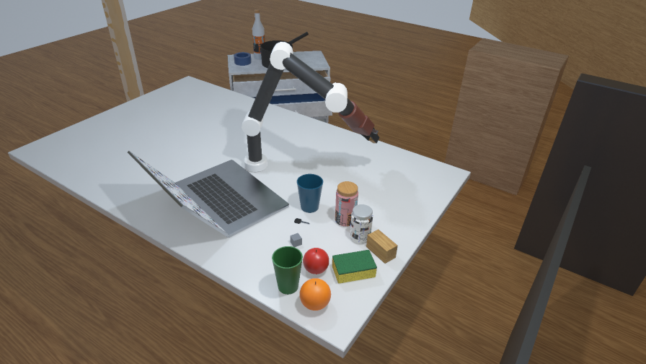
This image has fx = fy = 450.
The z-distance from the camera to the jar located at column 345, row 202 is 1.36 meters.
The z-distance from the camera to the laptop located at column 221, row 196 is 1.51 meters.
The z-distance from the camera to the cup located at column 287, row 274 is 1.14 meters.
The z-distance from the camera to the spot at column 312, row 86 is 1.37 meters.
